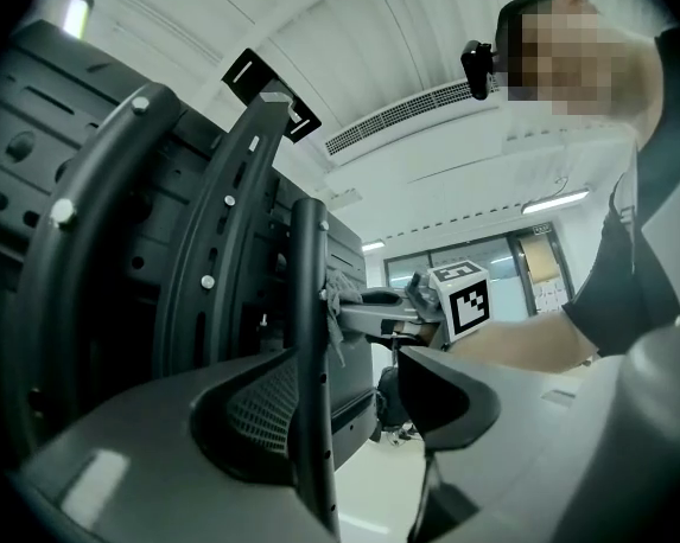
### distance camera the pole at (310, 318)
Report lengths in metres. Round it. Format: JSON
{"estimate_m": 0.2}

### Quick sanity check: pixel (477, 246) more than 7 m out from the camera? Format: JSON
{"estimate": false}

### Looking at this photo, what's the depth of pixel (401, 268)? Report lengths in metres. Round it. Format: JSON
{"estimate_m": 3.7}

### Between the pole at (310, 318) and pixel (471, 189), what's the distance? Report lengths in metres. Round it. Format: JSON
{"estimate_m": 2.9}

### distance from camera to pixel (377, 205)? Report lengths in metres. Round it. Format: JSON
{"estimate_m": 2.5}

### How far are pixel (391, 291) and pixel (401, 268) from each other? Report lengths in metres. Round it. Format: JSON
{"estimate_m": 3.7}

### Please tell me the depth of pixel (439, 197) as seen from the camera. Report lengths in metres. Round it. Format: JSON
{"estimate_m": 2.3}

### Tell which is farther away: pixel (391, 291) or pixel (471, 189). Format: JSON
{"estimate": "pixel (471, 189)"}

